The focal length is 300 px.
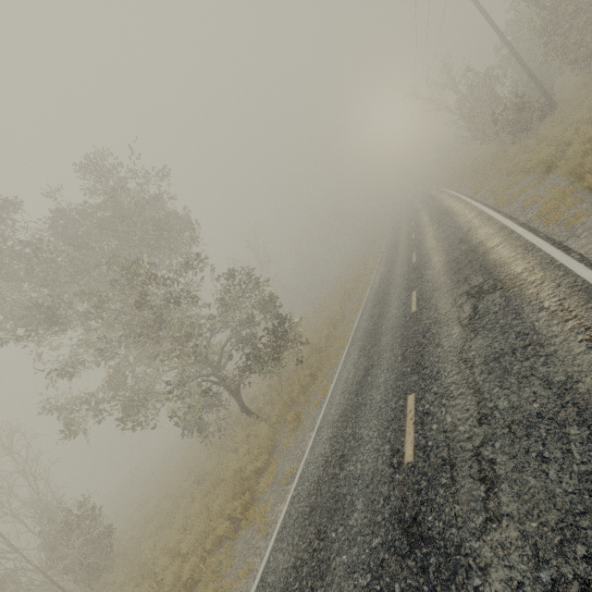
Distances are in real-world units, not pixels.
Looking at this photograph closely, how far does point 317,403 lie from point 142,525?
13.3 meters

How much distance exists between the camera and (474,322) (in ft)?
21.5

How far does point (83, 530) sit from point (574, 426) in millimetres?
19388

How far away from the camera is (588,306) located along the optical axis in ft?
15.1

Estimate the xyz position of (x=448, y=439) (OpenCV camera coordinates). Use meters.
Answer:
(2.35, 2.22, 4.56)

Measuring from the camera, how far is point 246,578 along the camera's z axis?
19.9 ft

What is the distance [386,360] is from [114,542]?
21.0 metres

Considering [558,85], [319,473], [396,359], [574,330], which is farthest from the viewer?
[558,85]

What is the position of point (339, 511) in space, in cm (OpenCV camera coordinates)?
(77, 378, 518)

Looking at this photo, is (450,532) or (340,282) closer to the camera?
(450,532)

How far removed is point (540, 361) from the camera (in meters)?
4.43

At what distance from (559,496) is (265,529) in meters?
6.17

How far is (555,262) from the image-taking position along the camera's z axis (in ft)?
20.1

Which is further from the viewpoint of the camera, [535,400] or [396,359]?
[396,359]

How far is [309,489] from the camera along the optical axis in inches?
257

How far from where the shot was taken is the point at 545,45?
610 inches

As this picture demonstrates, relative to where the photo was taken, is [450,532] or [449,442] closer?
[450,532]

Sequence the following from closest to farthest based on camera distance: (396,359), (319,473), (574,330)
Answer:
(574,330), (319,473), (396,359)

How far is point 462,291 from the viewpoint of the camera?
812 cm

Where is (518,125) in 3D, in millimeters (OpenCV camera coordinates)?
(12753, -9784, 16969)

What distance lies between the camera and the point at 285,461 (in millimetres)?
9164

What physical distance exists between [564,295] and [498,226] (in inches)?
234

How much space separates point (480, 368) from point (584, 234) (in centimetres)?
411
